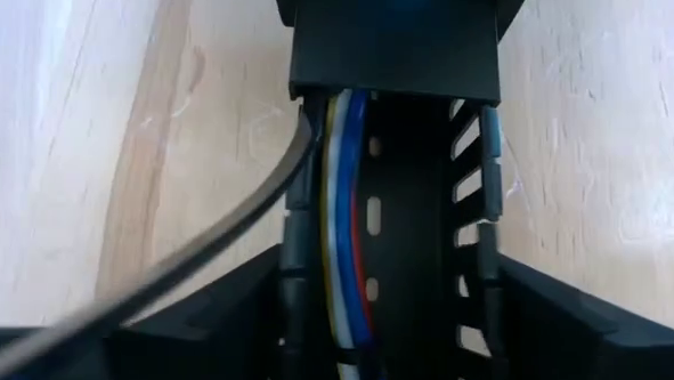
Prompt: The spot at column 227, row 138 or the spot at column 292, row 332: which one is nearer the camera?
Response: the spot at column 292, row 332

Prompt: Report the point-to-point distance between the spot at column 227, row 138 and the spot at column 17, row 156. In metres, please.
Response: 0.072 m

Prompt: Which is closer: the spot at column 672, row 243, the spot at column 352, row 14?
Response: the spot at column 352, row 14

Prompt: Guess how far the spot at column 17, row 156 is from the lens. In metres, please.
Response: 0.129 m

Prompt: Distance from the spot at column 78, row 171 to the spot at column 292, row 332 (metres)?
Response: 0.101 m

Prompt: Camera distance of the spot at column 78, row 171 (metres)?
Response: 0.128 m

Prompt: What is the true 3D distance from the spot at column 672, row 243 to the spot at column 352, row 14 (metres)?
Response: 0.144 m

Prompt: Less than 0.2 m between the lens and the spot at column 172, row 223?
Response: yes

